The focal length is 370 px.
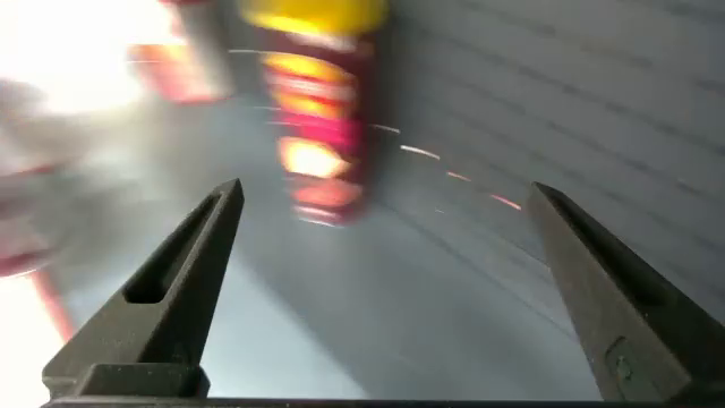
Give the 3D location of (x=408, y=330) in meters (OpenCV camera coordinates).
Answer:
(0.042, 0.113, 0.327)

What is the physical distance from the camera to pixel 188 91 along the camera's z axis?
52.9 cm

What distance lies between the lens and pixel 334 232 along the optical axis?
1.291 feet

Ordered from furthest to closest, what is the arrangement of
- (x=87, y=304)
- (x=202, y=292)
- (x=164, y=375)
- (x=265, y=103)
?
(x=265, y=103) → (x=87, y=304) → (x=202, y=292) → (x=164, y=375)

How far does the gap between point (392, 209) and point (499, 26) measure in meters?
0.214

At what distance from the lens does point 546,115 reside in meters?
0.243

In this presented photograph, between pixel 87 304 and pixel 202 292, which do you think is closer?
pixel 202 292

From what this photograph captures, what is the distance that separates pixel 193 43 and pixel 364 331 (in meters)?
0.419

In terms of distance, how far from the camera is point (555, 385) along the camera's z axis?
0.974 ft

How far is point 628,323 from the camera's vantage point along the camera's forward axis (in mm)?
76

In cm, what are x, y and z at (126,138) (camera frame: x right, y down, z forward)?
(-31.3, -8.5, 49.0)

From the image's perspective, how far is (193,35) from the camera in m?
0.473

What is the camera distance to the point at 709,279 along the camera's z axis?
0.224m

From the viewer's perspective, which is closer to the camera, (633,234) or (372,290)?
(633,234)

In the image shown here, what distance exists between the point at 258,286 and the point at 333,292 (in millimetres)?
72

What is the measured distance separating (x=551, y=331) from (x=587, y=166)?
16.0cm

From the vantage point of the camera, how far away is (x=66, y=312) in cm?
33.2

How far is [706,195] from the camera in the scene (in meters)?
0.205

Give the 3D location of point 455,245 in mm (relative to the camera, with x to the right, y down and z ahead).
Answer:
(94, 42, 365)

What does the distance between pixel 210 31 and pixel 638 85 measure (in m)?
0.469

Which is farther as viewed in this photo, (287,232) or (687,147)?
(287,232)

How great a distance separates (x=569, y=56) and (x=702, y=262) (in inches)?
5.87

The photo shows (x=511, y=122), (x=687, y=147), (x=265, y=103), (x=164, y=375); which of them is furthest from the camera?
(x=265, y=103)
